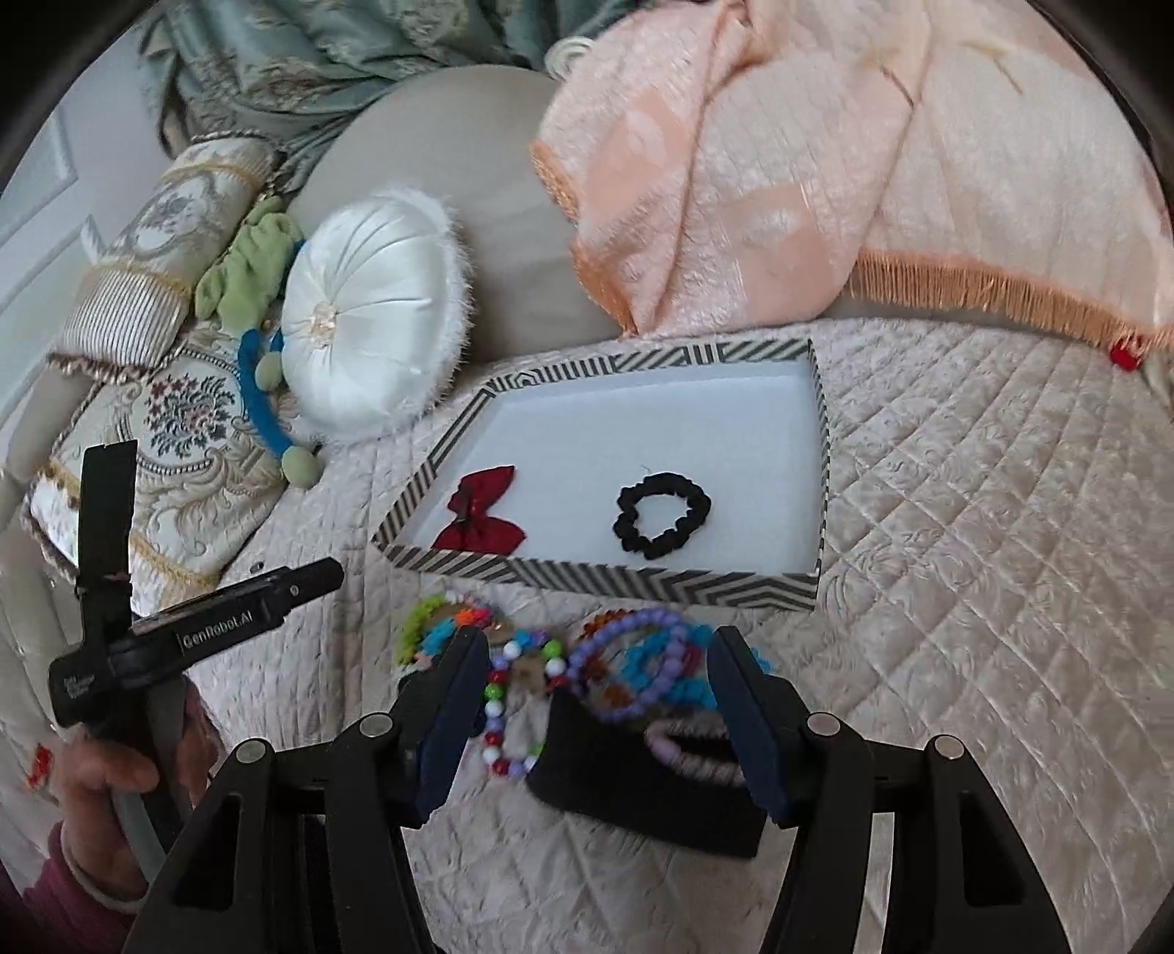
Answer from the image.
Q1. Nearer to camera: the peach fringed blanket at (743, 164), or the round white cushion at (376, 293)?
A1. That's the peach fringed blanket.

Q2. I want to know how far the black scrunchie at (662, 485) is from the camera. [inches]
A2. Roughly 11.9 inches from the viewpoint.

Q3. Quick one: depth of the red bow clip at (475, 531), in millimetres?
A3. Roughly 331 millimetres.

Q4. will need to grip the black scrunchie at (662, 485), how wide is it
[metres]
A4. It's about 0.062 metres across.

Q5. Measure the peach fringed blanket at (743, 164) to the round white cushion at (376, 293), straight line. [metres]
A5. Estimated: 0.452 metres.

